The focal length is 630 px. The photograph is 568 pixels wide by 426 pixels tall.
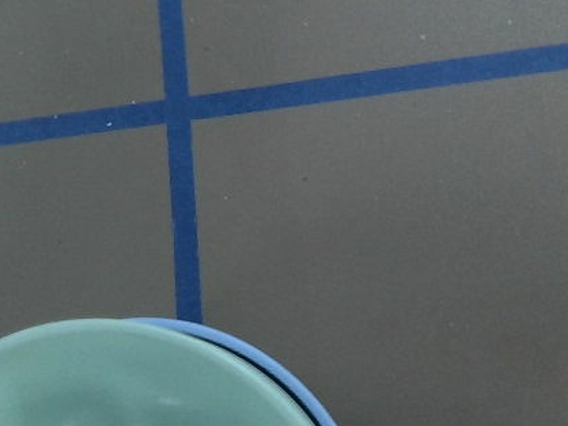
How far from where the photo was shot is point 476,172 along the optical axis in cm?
22.5

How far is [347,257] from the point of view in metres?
0.23

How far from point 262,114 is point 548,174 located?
0.11 meters

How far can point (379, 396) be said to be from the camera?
0.22m

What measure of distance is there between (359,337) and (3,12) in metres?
0.20

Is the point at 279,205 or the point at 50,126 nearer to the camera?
the point at 279,205

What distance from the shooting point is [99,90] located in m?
0.26

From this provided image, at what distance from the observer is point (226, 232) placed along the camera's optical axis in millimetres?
240

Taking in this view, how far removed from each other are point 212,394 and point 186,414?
15mm

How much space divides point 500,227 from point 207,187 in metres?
0.11

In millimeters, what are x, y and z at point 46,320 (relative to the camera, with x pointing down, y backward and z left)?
(43, -248, 93)

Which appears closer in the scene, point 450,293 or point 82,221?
point 450,293

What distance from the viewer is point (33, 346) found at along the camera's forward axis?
0.18 meters

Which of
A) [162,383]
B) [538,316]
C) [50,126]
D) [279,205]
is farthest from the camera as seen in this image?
[50,126]

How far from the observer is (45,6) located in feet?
0.89

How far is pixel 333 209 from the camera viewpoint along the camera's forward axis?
0.23 metres

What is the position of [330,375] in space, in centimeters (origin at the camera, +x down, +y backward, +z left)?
(5.9, -22.3, -1.7)

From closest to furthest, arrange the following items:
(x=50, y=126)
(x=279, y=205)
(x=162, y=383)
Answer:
1. (x=162, y=383)
2. (x=279, y=205)
3. (x=50, y=126)

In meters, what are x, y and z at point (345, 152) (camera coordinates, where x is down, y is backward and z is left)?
(-0.023, -0.236, -0.023)

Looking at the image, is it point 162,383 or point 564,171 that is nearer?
point 162,383

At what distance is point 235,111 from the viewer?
247 millimetres

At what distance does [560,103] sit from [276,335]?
0.13m

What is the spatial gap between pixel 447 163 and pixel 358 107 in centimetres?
4.0
